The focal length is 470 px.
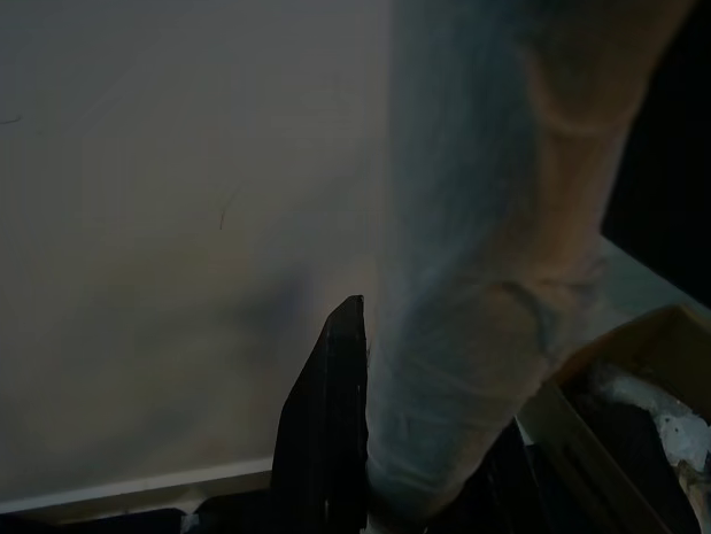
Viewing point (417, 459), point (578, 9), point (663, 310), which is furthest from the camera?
point (663, 310)

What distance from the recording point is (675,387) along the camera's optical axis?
0.86 metres

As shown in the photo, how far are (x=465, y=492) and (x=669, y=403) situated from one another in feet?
3.10

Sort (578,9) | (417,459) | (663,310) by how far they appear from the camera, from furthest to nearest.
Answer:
1. (663,310)
2. (417,459)
3. (578,9)

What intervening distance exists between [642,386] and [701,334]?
0.456 ft

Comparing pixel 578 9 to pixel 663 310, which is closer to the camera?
pixel 578 9

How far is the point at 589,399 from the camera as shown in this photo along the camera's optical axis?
82.9 centimetres

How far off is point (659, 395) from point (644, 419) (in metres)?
0.06

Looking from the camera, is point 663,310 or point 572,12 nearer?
point 572,12

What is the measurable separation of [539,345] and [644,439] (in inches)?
35.91

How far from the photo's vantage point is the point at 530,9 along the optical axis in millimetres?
42

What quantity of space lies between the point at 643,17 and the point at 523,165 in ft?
0.06

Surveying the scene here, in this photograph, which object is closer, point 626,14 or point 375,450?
point 626,14

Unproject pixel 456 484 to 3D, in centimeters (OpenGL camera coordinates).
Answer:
(1.4, -3.0, -6.4)

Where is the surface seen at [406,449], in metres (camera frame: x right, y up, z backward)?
(0.007, -0.024, -0.062)

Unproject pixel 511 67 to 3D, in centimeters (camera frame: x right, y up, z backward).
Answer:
(1.5, 1.9, -4.4)

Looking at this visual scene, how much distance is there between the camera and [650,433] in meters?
0.79

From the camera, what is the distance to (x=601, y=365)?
0.83 metres

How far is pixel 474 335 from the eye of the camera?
6.1 cm

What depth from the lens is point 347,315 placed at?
3.53 inches

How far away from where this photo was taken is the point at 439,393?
0.210 ft

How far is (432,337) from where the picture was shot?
0.06 metres
